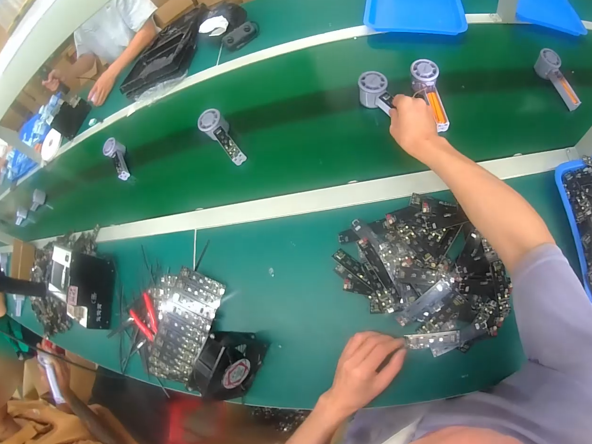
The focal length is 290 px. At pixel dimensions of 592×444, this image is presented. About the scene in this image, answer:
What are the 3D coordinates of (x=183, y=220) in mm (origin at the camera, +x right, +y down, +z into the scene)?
(-250, 1, 611)

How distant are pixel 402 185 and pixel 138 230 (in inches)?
23.53

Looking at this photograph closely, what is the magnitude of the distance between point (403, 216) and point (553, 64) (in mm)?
518

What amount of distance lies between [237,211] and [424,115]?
0.392 metres

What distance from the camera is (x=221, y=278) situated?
54.1 cm

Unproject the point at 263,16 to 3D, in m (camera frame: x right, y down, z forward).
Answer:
(-0.140, -0.746, 0.870)

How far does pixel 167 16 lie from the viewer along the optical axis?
2044 mm

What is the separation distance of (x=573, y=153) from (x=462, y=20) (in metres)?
0.420

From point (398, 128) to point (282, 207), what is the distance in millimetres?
252

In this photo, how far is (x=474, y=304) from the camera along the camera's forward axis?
37.5 cm

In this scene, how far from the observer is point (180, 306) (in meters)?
0.502

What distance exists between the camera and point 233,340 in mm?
424

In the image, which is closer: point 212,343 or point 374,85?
point 212,343

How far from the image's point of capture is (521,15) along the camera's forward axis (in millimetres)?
441

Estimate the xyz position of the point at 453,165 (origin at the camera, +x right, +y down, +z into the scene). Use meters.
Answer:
(0.217, -0.076, 0.355)

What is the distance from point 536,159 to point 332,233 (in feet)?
1.364

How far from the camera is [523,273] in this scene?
0.248 meters

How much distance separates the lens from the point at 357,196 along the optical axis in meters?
0.490

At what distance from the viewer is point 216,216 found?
0.588 m
